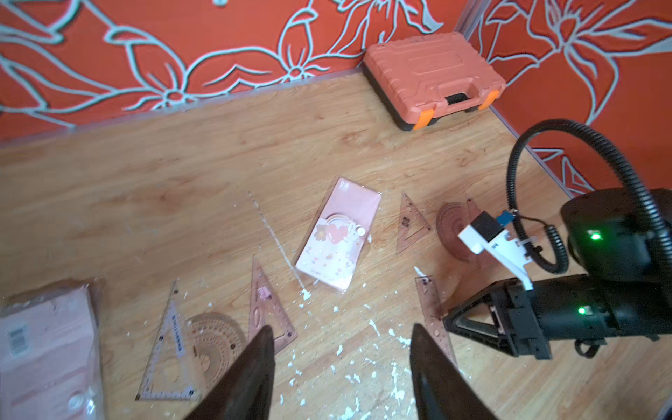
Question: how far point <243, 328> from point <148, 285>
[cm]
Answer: 13.2 centimetres

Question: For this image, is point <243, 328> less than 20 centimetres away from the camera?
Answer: no

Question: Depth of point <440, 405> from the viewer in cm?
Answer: 6.6 centimetres

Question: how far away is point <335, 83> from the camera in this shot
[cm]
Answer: 51.4 centimetres

